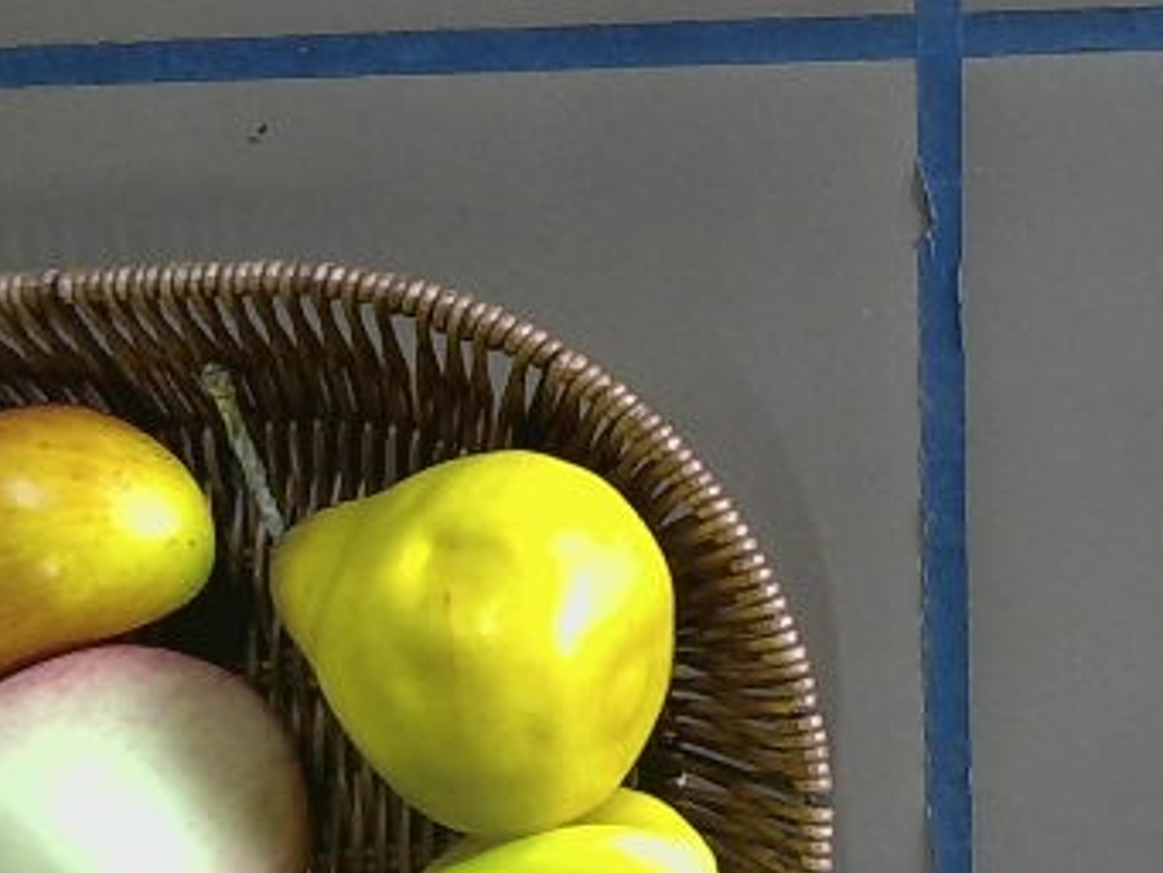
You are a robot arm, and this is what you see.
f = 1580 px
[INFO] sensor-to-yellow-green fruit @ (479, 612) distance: 29 cm.
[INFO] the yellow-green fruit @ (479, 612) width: 7 cm.
